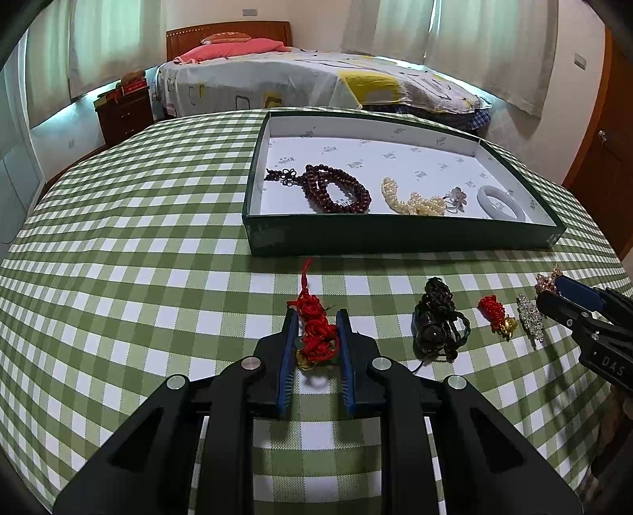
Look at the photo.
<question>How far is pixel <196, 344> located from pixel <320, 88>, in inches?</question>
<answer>21.3 in</answer>
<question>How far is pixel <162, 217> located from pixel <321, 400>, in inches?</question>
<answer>7.2 in</answer>
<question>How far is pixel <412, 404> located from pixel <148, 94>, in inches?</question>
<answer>83.8 in</answer>
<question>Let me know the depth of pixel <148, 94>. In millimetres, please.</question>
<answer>1204 mm</answer>
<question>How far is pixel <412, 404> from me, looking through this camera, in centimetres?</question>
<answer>5.7 cm</answer>
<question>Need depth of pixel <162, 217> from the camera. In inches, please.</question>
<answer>7.0 in</answer>
